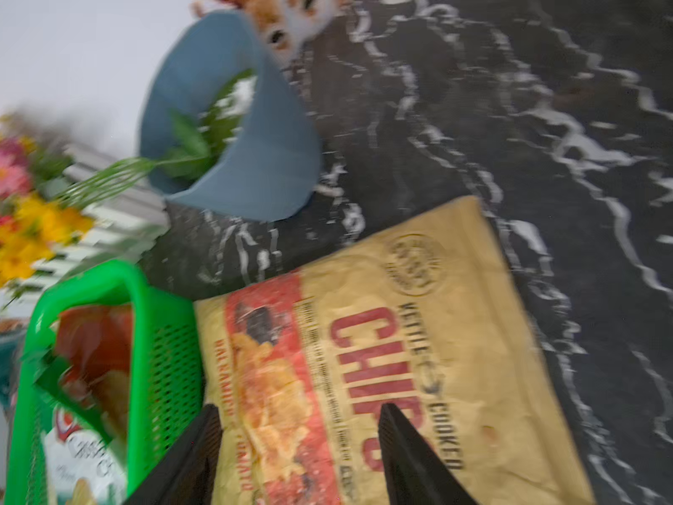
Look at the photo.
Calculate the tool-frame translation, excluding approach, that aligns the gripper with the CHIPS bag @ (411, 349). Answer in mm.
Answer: You'd move 83 mm right and 67 mm down.
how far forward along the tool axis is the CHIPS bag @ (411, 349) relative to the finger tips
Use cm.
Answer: About 10.1 cm along the axis.
